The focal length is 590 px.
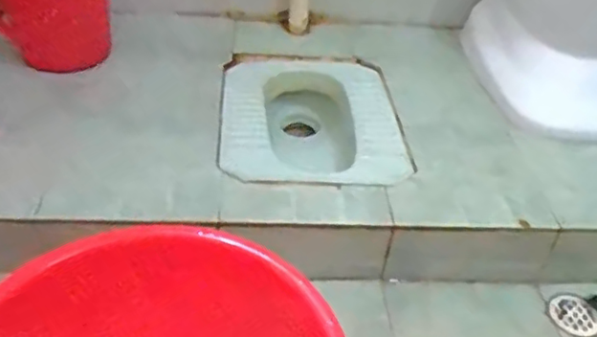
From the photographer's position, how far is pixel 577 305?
104.5 centimetres

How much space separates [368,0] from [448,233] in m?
0.656

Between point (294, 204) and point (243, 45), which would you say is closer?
point (294, 204)

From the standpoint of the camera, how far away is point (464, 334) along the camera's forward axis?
37.15 inches

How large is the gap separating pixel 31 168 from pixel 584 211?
0.997 metres

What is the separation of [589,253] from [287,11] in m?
0.857

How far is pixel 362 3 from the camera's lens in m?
1.412

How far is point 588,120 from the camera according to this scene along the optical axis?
1.304 meters

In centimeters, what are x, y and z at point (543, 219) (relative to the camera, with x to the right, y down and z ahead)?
(42.7, 8.9, 102.9)

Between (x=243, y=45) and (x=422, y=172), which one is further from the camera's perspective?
(x=243, y=45)

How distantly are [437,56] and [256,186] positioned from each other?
60.2 centimetres

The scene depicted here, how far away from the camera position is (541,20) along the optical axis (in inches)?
51.41

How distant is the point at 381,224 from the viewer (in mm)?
980

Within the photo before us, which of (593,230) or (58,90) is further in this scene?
(58,90)

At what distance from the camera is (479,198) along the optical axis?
1019mm

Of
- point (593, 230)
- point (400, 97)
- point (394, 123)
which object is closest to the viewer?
point (593, 230)

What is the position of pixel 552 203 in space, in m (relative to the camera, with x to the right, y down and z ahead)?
(0.462, 0.063, 1.074)

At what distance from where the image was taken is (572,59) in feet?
4.247

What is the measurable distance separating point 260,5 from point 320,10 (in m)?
0.182

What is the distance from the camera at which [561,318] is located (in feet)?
3.336

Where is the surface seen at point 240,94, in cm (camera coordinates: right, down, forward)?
(-12.6, -16.1, 128.2)

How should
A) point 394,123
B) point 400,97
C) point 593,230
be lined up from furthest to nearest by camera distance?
1. point 400,97
2. point 394,123
3. point 593,230

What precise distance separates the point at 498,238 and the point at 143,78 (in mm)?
807
